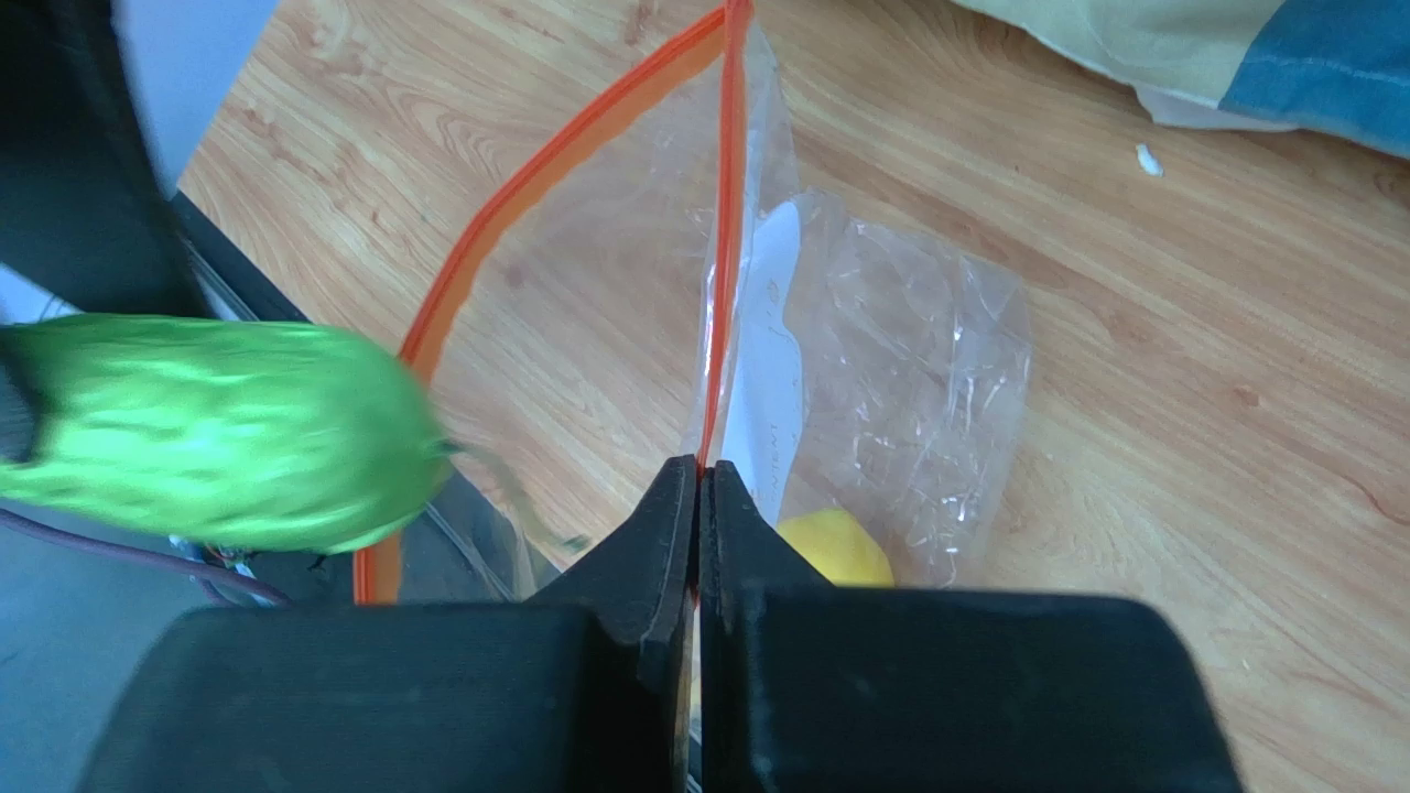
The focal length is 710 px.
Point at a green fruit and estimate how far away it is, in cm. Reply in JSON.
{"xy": [242, 433], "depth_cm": 12.6}
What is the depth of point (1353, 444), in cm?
26.8
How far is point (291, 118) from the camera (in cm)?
53.4
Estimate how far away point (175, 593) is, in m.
0.508
